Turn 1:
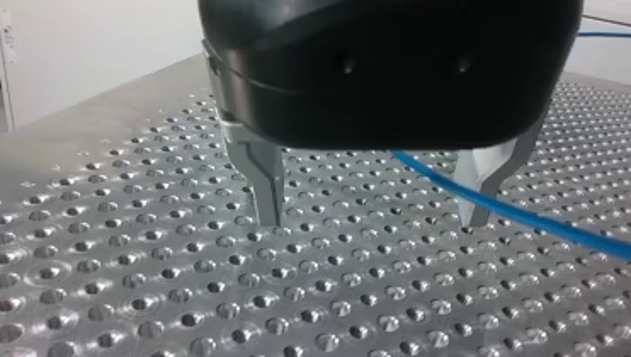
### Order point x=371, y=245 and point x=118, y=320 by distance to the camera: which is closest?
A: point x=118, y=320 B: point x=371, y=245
A

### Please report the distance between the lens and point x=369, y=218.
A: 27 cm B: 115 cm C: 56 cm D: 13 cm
A

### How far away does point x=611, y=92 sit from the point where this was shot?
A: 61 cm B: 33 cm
A

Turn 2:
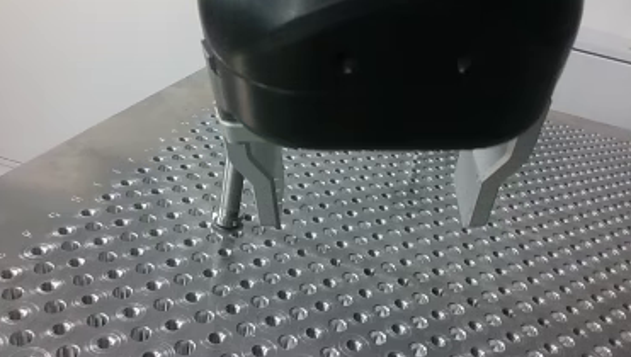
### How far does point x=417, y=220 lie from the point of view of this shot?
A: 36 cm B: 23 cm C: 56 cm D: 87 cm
A

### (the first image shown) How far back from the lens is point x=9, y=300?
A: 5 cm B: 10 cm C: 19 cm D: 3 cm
C

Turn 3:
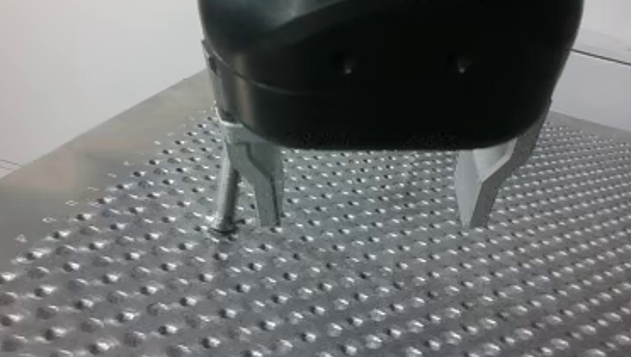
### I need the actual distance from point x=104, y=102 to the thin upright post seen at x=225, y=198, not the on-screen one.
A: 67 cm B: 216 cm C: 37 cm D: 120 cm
D

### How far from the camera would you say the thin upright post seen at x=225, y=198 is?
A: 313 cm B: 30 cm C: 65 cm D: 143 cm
B

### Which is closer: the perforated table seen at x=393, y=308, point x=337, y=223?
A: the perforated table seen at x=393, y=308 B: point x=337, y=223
A

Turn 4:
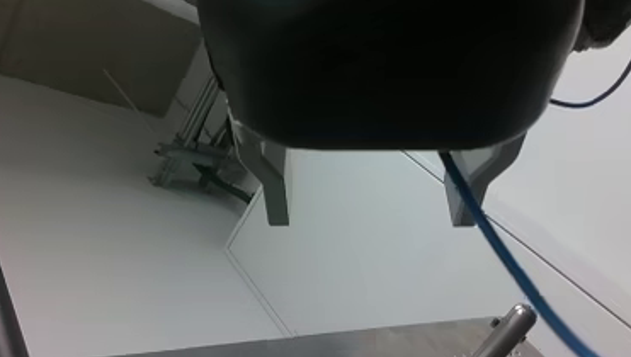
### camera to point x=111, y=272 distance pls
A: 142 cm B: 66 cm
A

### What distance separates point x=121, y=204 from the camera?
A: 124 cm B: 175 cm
B

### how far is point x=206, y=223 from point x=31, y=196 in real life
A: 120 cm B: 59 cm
B

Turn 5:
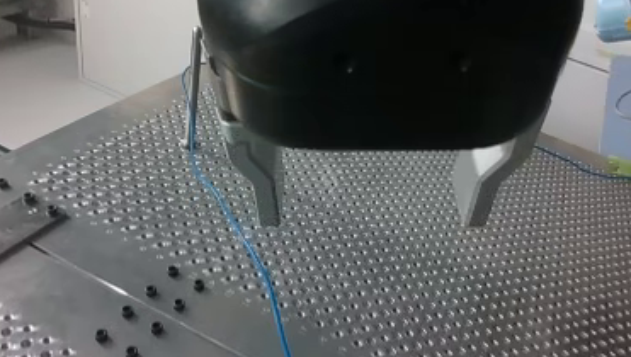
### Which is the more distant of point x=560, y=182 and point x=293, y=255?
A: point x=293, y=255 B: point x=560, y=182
B

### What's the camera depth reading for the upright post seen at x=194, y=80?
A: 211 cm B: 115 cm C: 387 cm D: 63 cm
D

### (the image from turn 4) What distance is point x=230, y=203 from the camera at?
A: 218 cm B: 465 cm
A

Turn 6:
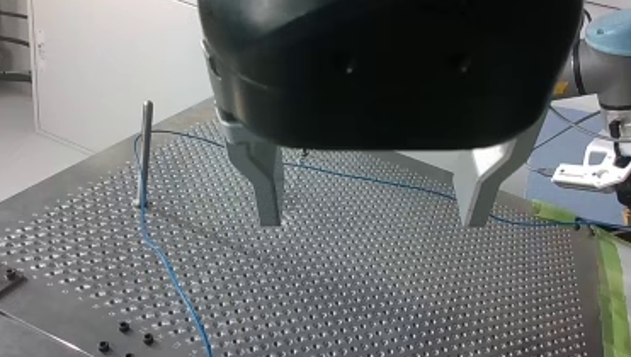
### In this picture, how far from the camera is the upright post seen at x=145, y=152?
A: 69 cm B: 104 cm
A

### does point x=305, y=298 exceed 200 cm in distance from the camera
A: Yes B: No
B

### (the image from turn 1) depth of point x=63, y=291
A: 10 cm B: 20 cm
B

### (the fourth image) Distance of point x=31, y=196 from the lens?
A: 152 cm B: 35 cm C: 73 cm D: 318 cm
A

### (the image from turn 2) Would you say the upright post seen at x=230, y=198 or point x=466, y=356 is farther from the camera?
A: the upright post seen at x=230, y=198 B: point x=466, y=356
A

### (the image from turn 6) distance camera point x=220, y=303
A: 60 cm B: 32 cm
A

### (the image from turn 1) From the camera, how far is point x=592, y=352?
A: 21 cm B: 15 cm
A

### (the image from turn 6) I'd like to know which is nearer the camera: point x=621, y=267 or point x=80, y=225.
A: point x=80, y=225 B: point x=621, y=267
A

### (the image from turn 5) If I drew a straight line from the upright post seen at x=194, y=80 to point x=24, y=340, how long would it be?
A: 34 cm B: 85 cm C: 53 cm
A

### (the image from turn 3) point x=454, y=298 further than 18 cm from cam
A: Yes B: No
A

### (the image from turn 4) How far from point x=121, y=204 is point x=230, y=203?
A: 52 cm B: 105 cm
A

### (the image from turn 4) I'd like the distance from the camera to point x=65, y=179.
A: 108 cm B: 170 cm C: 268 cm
B

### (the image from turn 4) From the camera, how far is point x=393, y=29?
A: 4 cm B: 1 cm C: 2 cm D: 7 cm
D

